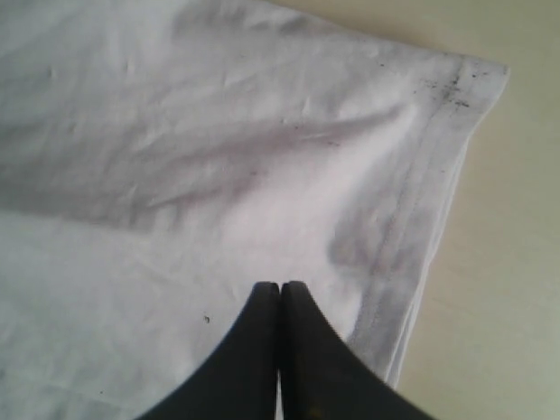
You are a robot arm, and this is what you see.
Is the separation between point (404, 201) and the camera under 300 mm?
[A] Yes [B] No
A

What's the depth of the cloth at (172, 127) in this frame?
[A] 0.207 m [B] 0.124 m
A

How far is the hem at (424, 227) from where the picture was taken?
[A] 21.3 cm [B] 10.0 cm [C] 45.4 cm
A

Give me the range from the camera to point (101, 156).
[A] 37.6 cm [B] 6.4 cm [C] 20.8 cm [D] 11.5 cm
C

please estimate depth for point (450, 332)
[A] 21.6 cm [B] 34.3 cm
A

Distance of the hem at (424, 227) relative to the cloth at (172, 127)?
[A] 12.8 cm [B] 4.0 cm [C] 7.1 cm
A

